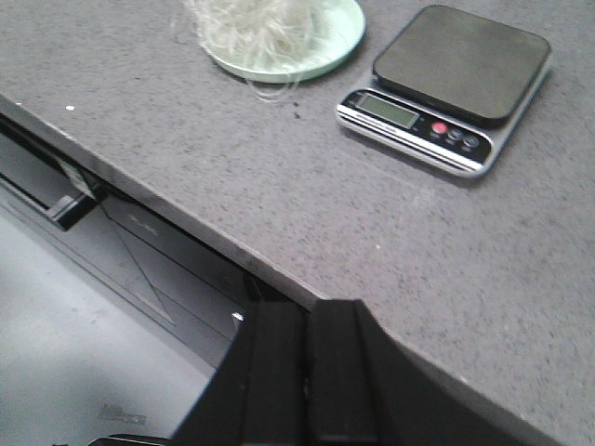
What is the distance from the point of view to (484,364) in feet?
1.012

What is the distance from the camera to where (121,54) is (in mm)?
516

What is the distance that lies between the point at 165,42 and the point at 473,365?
0.456m

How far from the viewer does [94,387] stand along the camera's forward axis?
1.153 m

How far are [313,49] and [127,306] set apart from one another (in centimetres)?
101.2

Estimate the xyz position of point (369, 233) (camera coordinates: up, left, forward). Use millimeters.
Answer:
(-17, -61, 370)

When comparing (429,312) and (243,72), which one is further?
(243,72)

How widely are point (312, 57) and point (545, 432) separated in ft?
1.292

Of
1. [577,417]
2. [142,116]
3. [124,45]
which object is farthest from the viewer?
[124,45]

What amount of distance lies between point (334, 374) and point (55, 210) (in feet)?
2.277

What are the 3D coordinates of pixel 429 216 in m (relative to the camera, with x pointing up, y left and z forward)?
(-0.003, -0.112, 0.379)

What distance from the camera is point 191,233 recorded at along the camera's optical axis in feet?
1.490

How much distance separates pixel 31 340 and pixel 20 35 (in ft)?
3.145

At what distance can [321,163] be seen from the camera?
41.6 centimetres

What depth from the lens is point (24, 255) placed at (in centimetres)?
137.8

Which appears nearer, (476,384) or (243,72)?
(476,384)

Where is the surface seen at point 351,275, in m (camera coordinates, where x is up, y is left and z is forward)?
(-0.048, -0.044, 0.349)

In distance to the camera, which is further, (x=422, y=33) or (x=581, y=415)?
(x=422, y=33)

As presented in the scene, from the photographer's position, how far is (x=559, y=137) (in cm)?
42.8

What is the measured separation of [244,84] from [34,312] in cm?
111.2

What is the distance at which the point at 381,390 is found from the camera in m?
0.075

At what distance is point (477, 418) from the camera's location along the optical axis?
6.9cm

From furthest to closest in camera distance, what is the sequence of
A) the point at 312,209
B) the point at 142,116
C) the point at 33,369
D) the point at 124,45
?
the point at 33,369 → the point at 124,45 → the point at 142,116 → the point at 312,209
